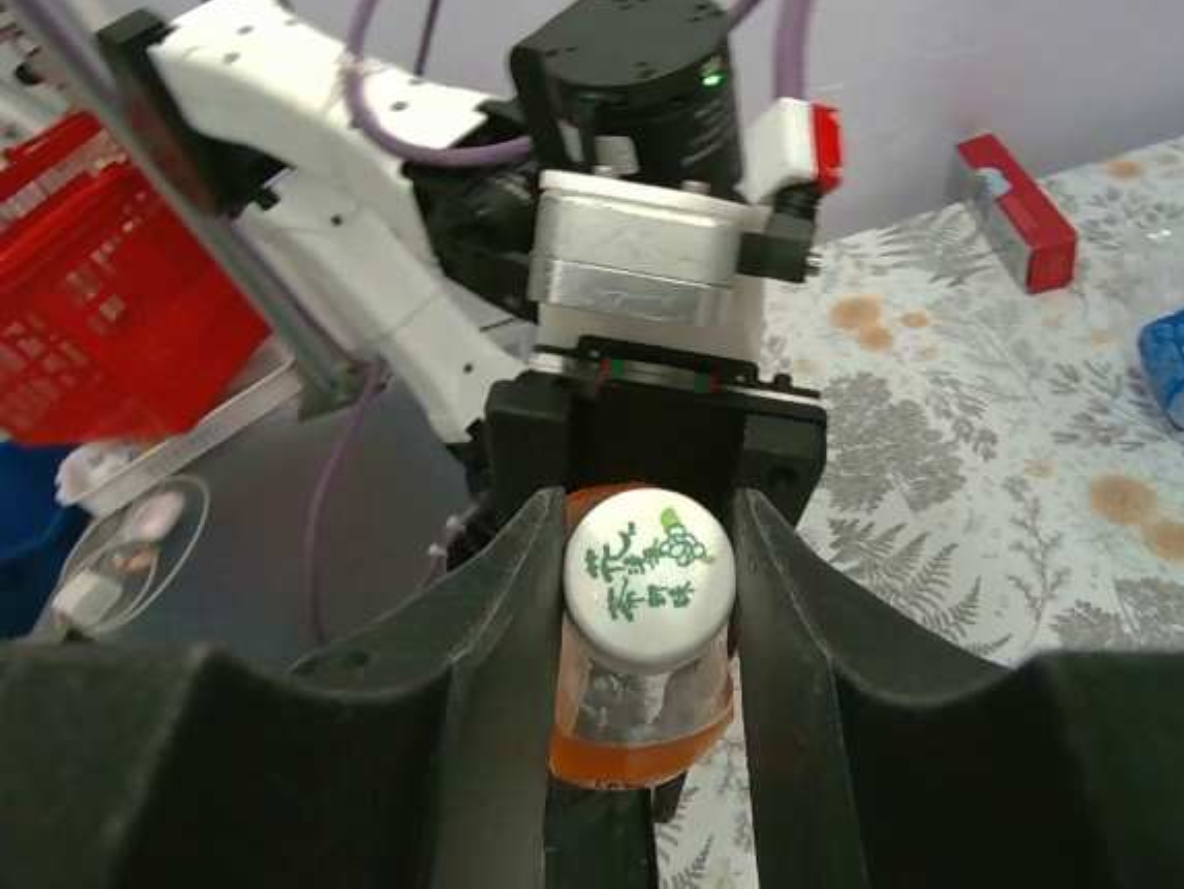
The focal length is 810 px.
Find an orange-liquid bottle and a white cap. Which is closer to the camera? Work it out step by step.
Orange-liquid bottle: pixel (645, 697), depth: about 16.0 cm
White cap: pixel (649, 559), depth: about 12.7 cm
Compare the depths: 12.7 < 16.0
Closer to the camera: white cap
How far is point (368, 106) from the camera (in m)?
0.345
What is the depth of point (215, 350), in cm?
86.6
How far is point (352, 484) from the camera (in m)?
0.773
